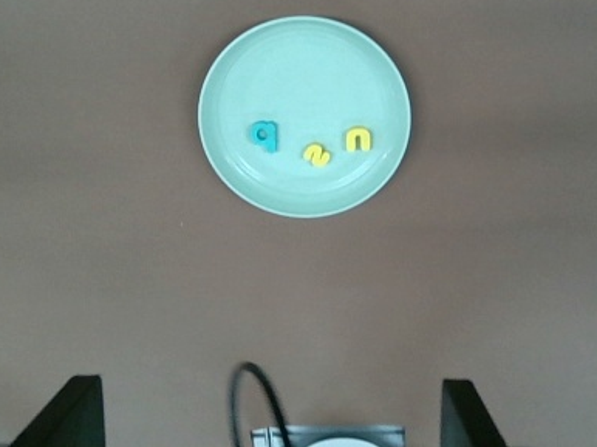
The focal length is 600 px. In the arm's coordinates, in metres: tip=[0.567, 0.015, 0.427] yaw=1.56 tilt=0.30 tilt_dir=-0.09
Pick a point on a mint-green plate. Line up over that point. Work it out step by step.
Mint-green plate: pixel (308, 75)
Spot straight below the gripper: (311, 56)
Gap right in the image ≈ -0.003 m
Gap up in the image ≈ -0.017 m
Image right, in the arm's axes = (cos(yaw), sin(yaw)) = (cos(1.56), sin(1.56)) = (0.011, 1.000)
Image up, in the arm's axes = (-sin(yaw), cos(yaw)) = (-1.000, 0.011)
Move = gap right × image right + gap up × image up = -0.003 × (0.011, 1.000) + (-0.017) × (-1.000, 0.011) = (0.017, -0.003) m
Goal = tip + move = (0.567, 0.015) + (0.017, -0.003) = (0.584, 0.012) m
Distance to move = √(0.017² + (-0.003)²) = 0.017 m
Lined up before moving (within 0.02 m)? 0.017 < 0.02, so yes
